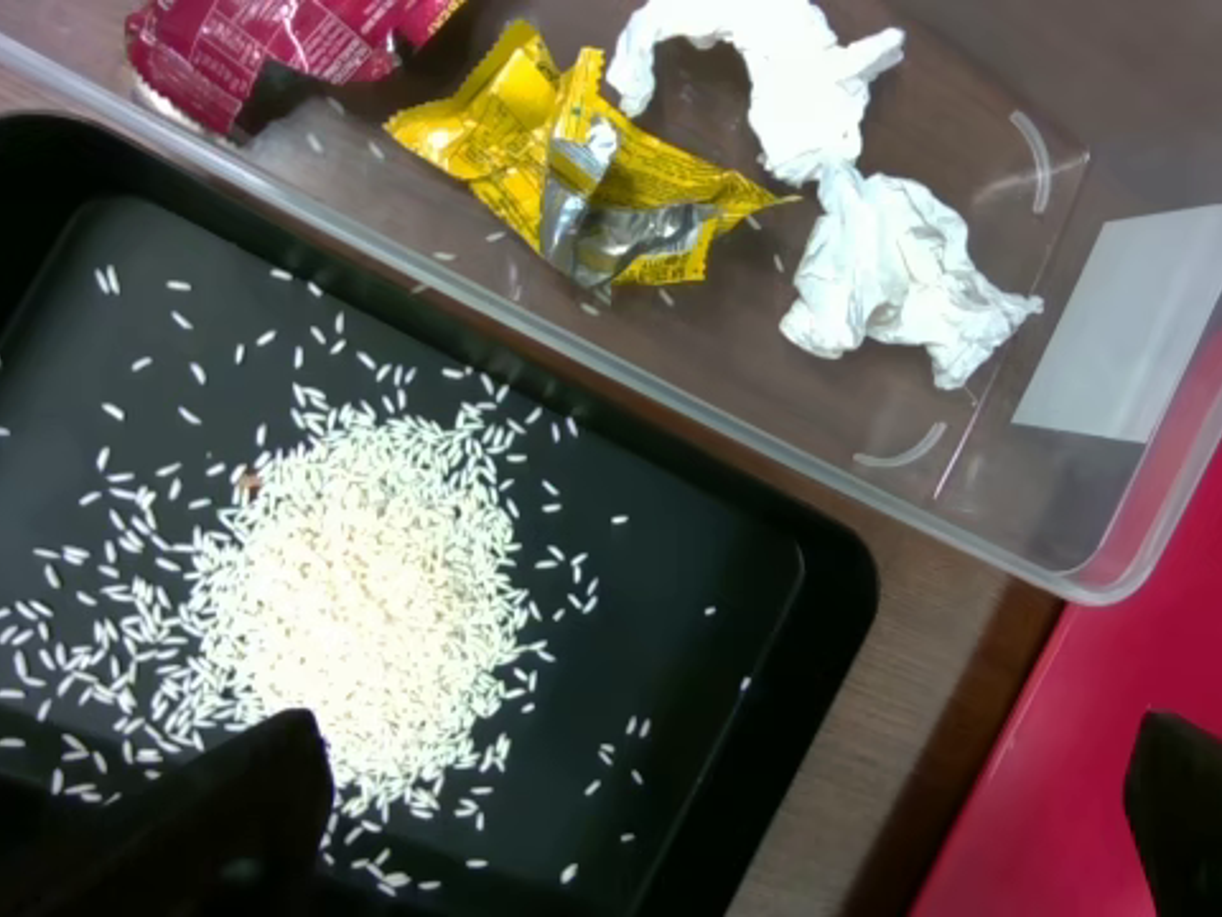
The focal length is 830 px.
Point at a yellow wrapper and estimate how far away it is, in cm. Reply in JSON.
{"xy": [612, 199], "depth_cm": 24.1}
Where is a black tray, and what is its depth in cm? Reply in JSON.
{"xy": [52, 202], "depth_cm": 22.0}
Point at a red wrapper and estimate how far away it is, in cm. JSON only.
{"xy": [204, 42], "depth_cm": 21.4}
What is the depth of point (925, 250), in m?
0.276
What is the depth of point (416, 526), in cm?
25.8
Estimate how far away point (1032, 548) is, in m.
0.245
